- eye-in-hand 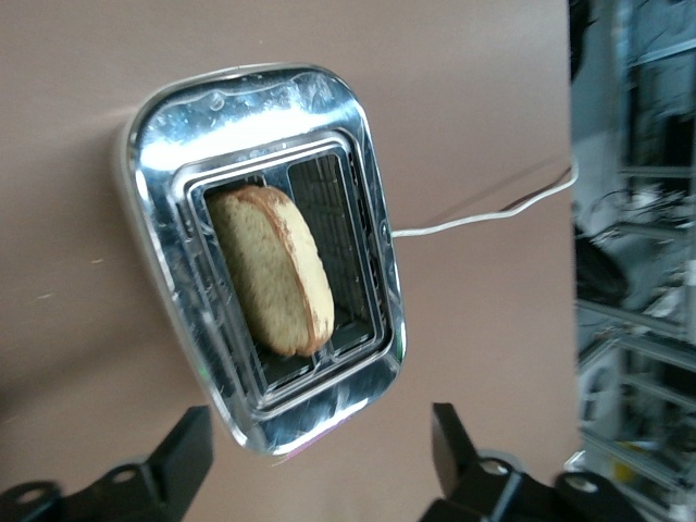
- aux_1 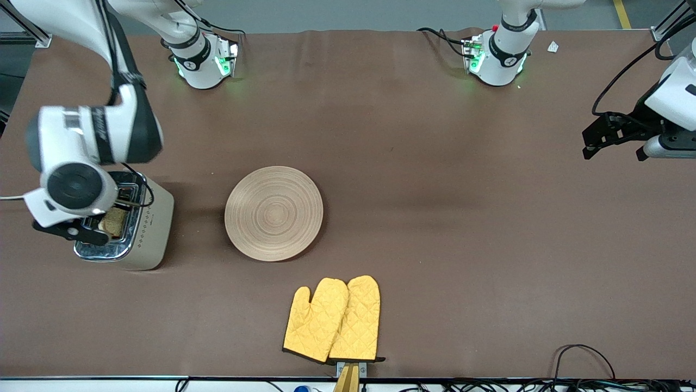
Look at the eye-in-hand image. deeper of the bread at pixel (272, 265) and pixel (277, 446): Pixel (277, 446).
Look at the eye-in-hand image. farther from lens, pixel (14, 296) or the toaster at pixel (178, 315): Pixel (14, 296).
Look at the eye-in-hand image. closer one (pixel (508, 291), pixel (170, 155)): Pixel (170, 155).
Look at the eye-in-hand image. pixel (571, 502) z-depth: 3.6 inches.
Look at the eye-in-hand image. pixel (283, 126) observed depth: 9.7 inches.
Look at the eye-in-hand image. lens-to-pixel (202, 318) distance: 9.6 inches.
